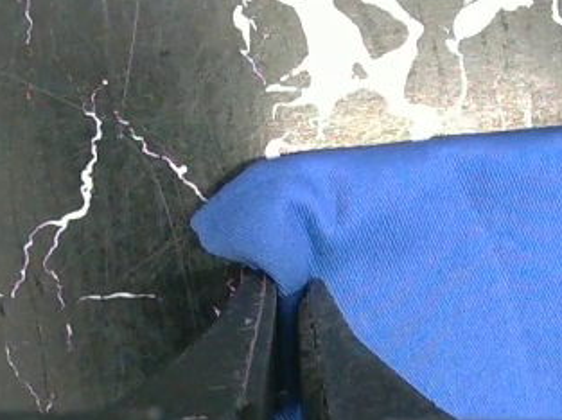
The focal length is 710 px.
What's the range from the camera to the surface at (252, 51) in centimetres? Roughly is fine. 15
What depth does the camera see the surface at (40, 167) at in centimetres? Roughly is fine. 14
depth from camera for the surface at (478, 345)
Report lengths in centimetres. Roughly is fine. 16
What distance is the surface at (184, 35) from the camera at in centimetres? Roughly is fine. 15
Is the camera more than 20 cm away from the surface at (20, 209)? No
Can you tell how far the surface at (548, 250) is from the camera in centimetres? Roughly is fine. 15
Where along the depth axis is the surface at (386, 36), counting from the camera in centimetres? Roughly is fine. 15
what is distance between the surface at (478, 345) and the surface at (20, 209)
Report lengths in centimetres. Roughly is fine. 10
